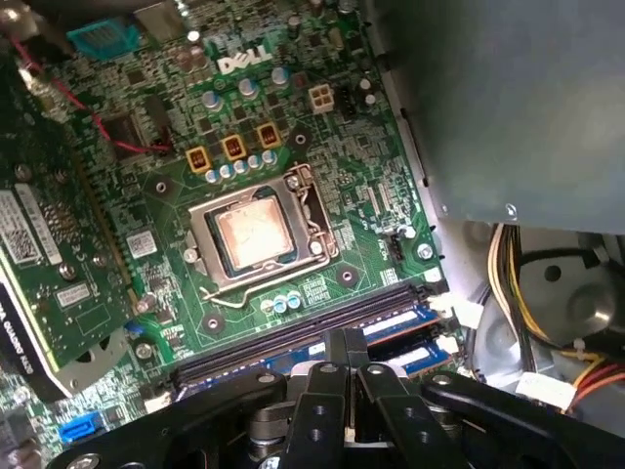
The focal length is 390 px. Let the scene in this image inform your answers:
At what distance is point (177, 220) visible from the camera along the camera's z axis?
7.75 inches

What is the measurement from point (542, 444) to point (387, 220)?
0.131m

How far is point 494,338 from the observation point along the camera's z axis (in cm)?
22.4

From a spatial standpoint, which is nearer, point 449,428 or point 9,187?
point 449,428

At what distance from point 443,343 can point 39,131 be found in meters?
0.211

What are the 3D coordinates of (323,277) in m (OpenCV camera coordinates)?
(0.006, 0.021, 0.204)

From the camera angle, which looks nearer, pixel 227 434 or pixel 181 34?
pixel 227 434

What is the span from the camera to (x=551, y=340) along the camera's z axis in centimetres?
20.6

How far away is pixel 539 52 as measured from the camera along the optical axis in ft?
0.327

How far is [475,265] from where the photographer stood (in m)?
0.217

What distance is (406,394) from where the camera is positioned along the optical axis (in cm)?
10.5

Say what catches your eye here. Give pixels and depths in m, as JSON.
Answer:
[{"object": "green board", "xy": [293, 127], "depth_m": 0.196}]

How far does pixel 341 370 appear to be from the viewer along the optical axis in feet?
0.395

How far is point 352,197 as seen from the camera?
201 millimetres

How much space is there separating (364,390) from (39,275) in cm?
11.8

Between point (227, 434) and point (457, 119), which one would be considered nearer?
point (227, 434)

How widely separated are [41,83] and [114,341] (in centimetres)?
12.9

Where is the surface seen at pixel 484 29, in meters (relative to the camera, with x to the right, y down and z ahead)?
(0.053, -0.065, 0.118)
